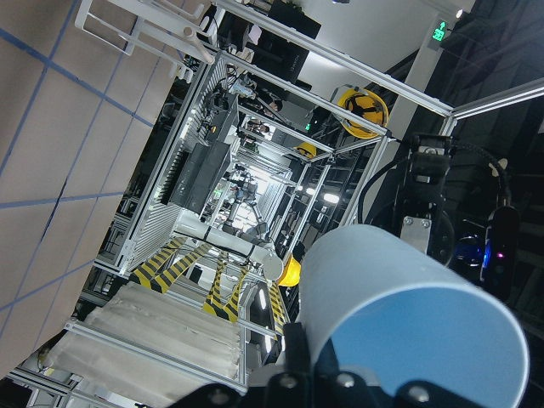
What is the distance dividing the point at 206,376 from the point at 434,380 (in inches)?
65.30

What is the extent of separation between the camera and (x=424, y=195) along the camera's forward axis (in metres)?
0.290

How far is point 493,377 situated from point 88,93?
809 mm

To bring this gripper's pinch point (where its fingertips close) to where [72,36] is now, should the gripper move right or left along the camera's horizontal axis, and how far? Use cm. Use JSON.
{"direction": "left", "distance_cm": 33.3}

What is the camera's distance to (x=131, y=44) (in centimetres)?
84.6

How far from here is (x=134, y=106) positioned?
104.7cm

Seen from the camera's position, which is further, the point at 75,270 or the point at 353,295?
the point at 75,270

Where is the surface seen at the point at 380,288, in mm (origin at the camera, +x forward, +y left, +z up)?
(127, -34, -27)

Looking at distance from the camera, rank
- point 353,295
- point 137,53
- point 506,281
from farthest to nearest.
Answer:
point 137,53 → point 506,281 → point 353,295

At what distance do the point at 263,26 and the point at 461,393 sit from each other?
138.2 centimetres

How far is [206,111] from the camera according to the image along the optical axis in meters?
2.057

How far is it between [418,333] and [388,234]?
0.157ft

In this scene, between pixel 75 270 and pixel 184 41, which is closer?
pixel 184 41

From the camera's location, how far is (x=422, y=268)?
5.40 inches

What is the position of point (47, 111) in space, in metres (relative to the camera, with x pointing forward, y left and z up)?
(0.652, 0.377, 0.156)

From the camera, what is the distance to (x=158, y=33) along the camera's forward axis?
82.5 centimetres

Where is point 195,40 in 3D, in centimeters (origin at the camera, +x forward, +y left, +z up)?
(63.6, 12.8, 26.7)

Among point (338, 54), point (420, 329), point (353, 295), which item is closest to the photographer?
point (353, 295)

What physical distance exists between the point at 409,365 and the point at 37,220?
809mm

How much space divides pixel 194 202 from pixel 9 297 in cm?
128.8

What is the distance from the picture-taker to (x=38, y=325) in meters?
1.065

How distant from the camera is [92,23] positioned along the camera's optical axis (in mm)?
663

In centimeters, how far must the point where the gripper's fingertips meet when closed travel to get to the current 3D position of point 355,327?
4.9

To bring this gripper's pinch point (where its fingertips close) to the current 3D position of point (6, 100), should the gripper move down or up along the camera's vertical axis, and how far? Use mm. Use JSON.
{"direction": "up", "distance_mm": 202}

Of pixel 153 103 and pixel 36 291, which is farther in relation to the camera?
pixel 153 103

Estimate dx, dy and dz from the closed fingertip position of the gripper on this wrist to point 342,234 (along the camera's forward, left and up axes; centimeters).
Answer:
(3.4, -2.1, 4.3)

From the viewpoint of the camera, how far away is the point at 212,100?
2.012 meters
